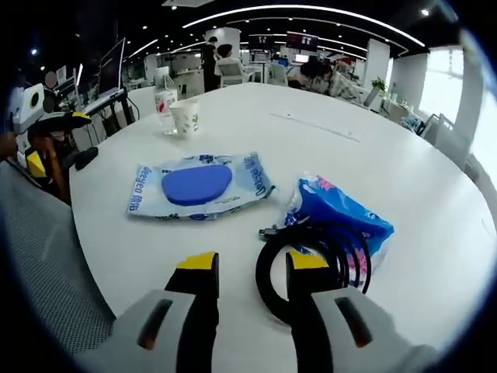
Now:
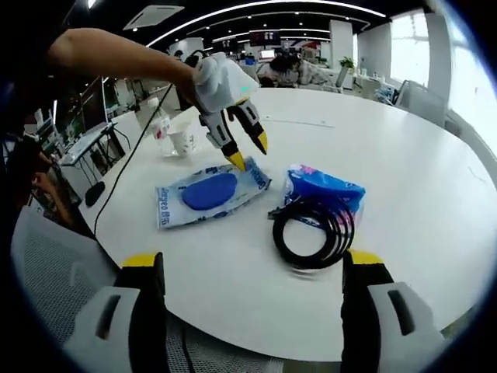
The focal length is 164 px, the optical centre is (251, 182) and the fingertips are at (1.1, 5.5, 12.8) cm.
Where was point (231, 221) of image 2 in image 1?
[210, 229]
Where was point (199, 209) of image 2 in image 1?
[176, 202]
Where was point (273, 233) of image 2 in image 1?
[258, 261]
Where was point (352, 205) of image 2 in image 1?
[371, 244]
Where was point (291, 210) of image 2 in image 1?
[291, 235]
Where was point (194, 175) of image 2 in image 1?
[184, 159]
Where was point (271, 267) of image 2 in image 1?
[249, 307]
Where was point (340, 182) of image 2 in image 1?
[361, 209]
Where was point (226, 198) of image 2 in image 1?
[211, 197]
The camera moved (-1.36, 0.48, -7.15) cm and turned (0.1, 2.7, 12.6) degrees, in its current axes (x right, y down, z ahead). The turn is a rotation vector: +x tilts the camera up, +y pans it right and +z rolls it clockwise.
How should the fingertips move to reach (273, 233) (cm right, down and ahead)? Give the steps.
Match in image 1: (258, 261)
Lens distortion: too large to triangulate
Depth by eye ≈ 21.3 cm
Right of the camera ≈ 3.0 cm
Down from the camera ≈ 6.8 cm
From the fingertips = (right, down, depth) − fingertips = (3.0, 6.8, 21.3) − (1.1, 5.5, 12.8) = (1.9, 1.3, 8.5) cm
Would the fingertips close on that exact spot? no
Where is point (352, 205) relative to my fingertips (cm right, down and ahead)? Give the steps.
Match in image 1: (371, 244)
Lens distortion: too large to triangulate
Depth by eye ≈ 21.9 cm
Right of the camera ≈ 15.6 cm
Down from the camera ≈ 3.5 cm
From the fingertips = (right, down, depth) − fingertips = (15.6, 3.5, 21.9) − (1.1, 5.5, 12.8) = (14.5, -2.0, 9.1) cm
Would the fingertips close on that exact spot? no
